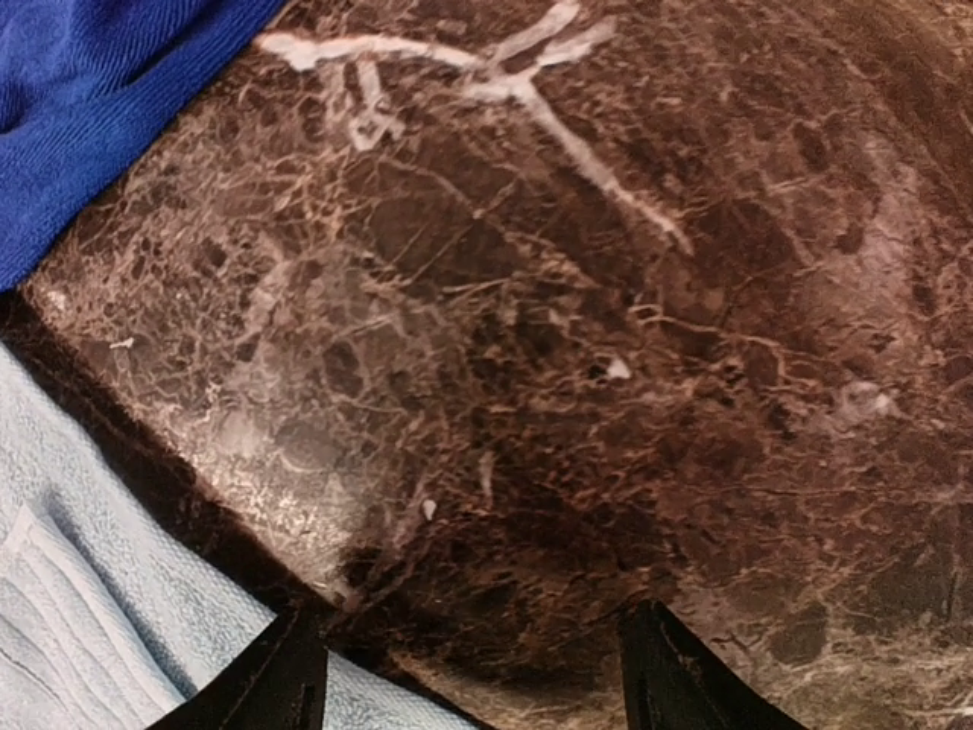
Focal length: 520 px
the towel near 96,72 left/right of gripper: left
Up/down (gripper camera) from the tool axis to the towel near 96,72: up
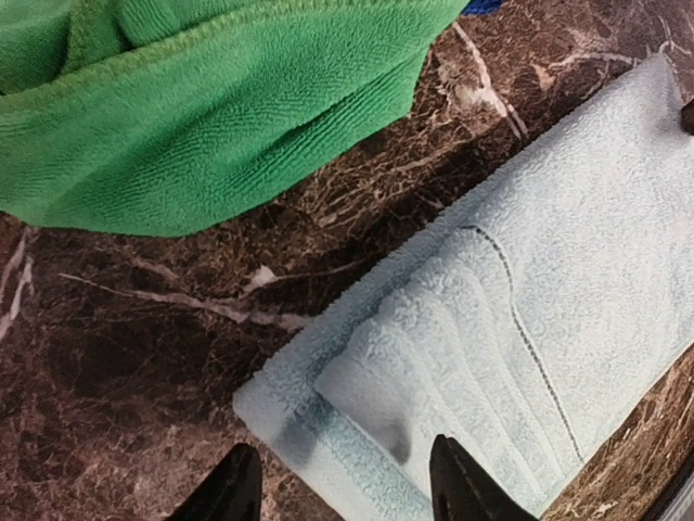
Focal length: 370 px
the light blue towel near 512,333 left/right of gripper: right
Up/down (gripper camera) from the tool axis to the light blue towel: up
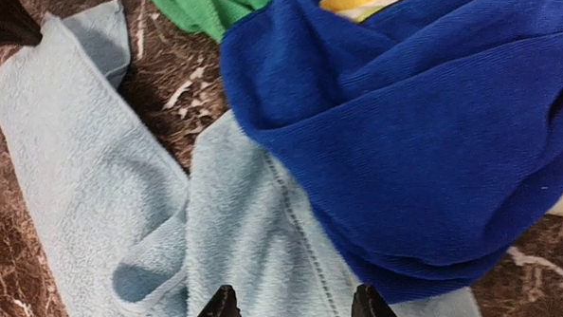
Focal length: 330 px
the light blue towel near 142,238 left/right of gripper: left
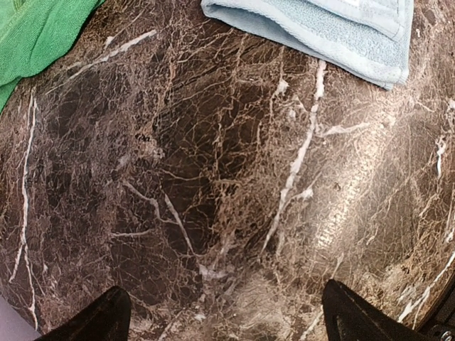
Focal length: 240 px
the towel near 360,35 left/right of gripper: right
